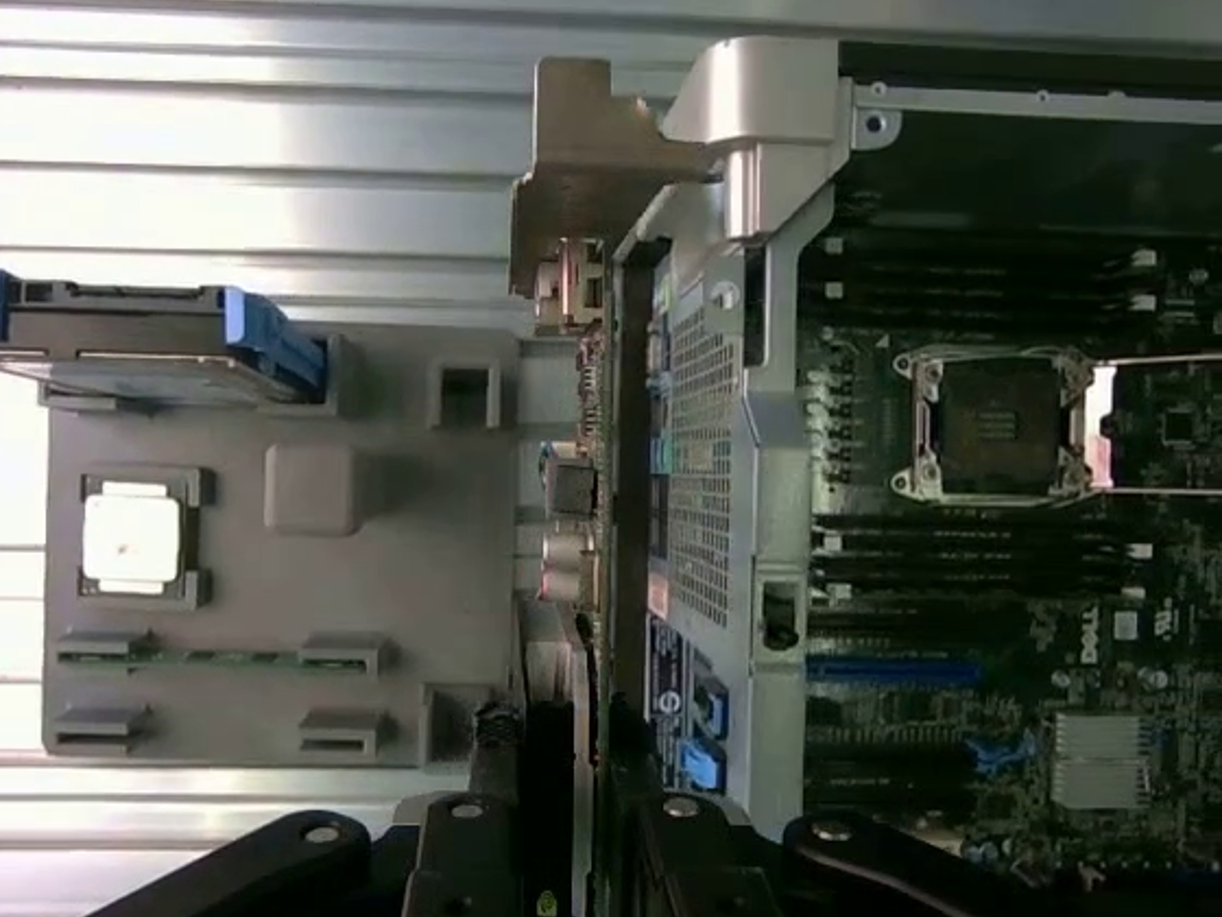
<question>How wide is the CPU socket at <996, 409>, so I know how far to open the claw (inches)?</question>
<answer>3.2 in</answer>
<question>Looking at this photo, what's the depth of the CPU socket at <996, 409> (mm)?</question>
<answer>402 mm</answer>
